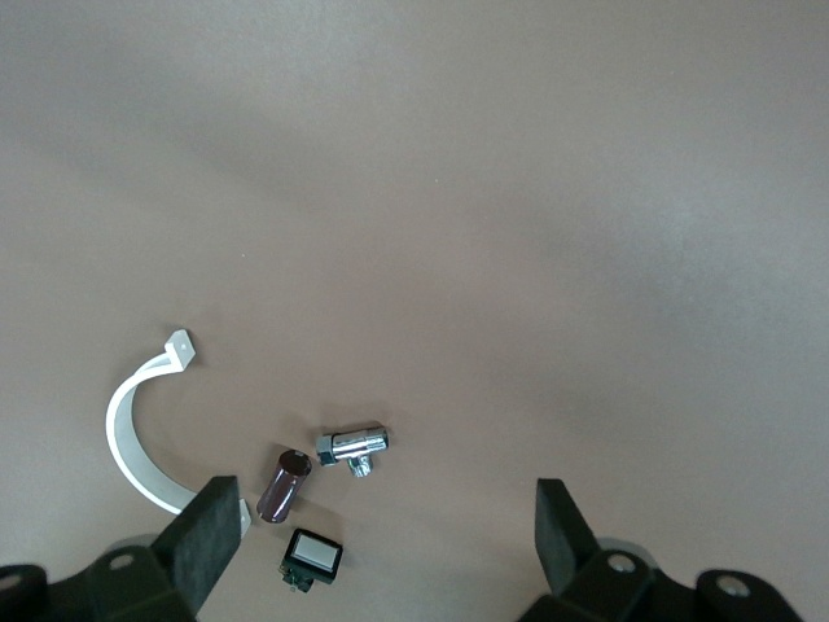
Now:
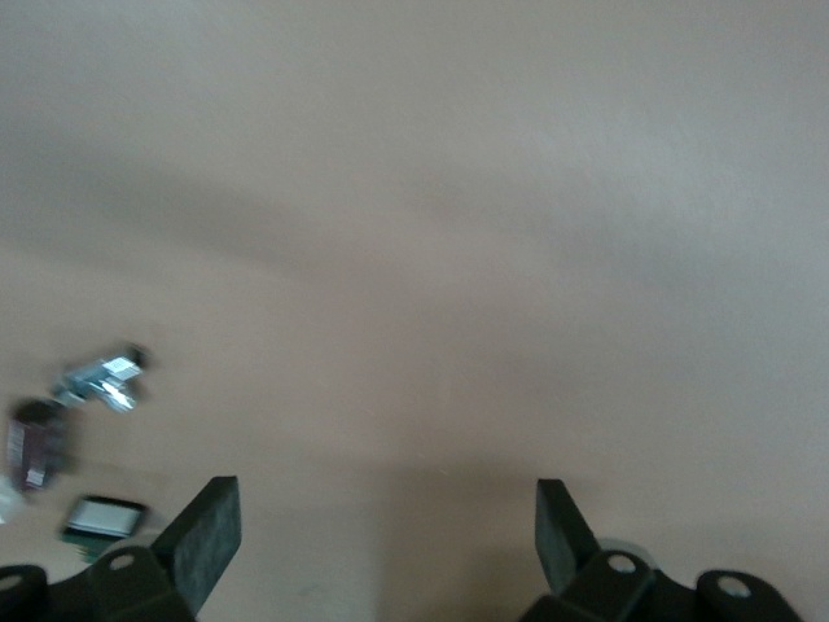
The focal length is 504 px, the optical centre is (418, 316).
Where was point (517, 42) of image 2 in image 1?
[767, 259]
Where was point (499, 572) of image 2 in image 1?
out of view
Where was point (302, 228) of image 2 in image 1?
[547, 365]
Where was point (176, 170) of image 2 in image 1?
[464, 307]
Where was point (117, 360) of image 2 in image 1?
[372, 437]
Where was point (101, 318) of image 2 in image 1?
[365, 401]
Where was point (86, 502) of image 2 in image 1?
[299, 534]
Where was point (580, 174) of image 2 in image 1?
[789, 363]
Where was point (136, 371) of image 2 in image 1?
[382, 446]
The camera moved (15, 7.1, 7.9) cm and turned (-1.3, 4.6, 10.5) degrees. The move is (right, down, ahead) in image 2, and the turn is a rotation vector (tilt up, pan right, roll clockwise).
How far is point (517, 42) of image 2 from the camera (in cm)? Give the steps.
In image 1: (767, 259)
Lens distortion: small
Corrected for the turn = (767, 259) rotated by (1.3, -4.6, -10.5) degrees = (695, 194)
Disparity in x = 695 - 517 = 178 px
Pixels from centre = 695 - 418 = 277 px
Depth = (focal length * move right - pixels from centre * move ahead) / disparity = (504 * 15 - 277 * 7.9) / 178 = (7560 - 2188.3) / 178 = 5371.7 / 178 = 30.2 cm
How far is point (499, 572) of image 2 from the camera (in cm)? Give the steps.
In image 1: out of view, so can't triangulate
Estimated depth ~ 46.6 cm
